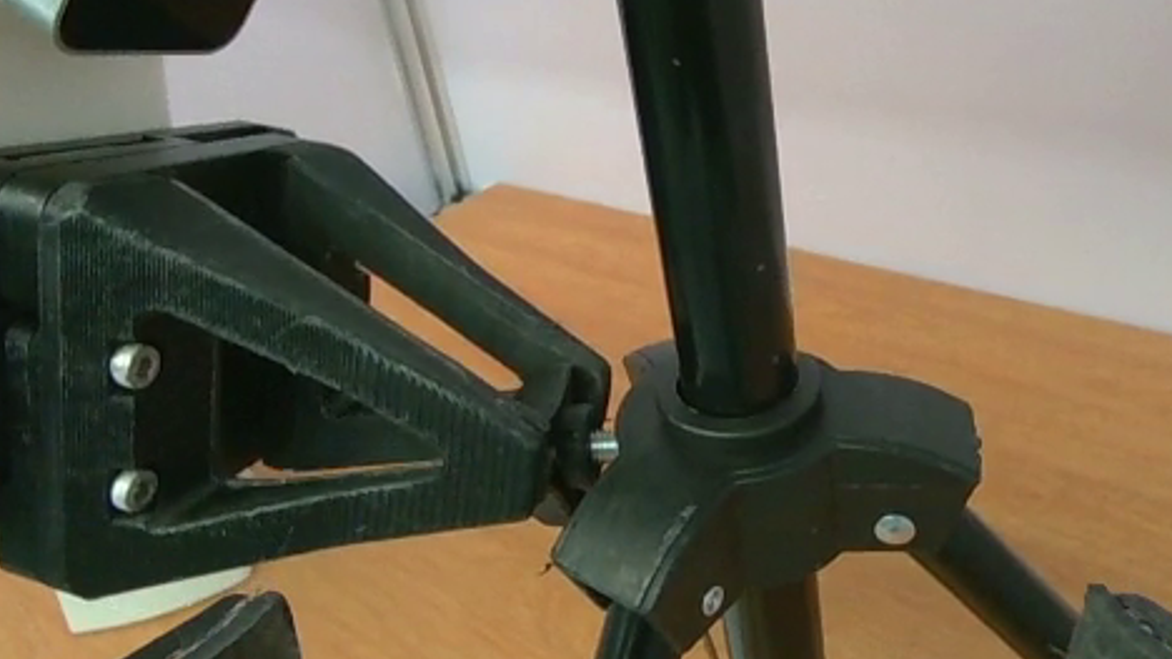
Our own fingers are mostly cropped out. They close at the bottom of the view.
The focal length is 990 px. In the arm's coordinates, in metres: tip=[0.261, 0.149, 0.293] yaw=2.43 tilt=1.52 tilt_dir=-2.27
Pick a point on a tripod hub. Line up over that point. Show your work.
Tripod hub: pixel (760, 494)
Going straight down, the gripper lands: below the picture
Offset right in the picture ≈ 0.008 m
Offset up in the picture ≈ 0.044 m
Picture right, in the arm's axes = (cos(yaw), sin(yaw)) = (cos(2.43), sin(2.43)) = (-0.757, 0.653)
Picture up, in the arm's axes = (-sin(yaw), cos(yaw)) = (-0.653, -0.757)
Move = offset right · picture right + offset up · picture up = 0.008 · (-0.757, 0.653) + 0.044 · (-0.653, -0.757) = (-0.035, -0.028) m
Goal = tip + move = (0.261, 0.149) + (-0.035, -0.028) = (0.226, 0.121) m
Length of the move = √((-0.035)² + (-0.028)²) = 0.045 m
Already lined up (within 0.02 m)? 0.045 ≥ 0.02, so no
